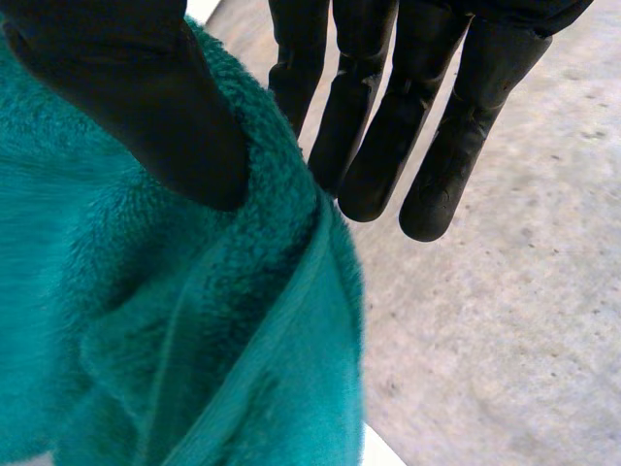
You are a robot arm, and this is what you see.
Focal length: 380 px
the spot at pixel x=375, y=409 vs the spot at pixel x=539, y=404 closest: the spot at pixel x=539, y=404
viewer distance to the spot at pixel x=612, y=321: 527 millimeters
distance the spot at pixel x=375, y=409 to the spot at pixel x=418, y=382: 87 millimeters
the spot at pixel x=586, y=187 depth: 553 millimeters
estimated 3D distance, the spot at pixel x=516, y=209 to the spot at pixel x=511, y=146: 100 millimeters
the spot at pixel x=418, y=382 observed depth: 618 millimeters
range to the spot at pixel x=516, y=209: 586 millimeters
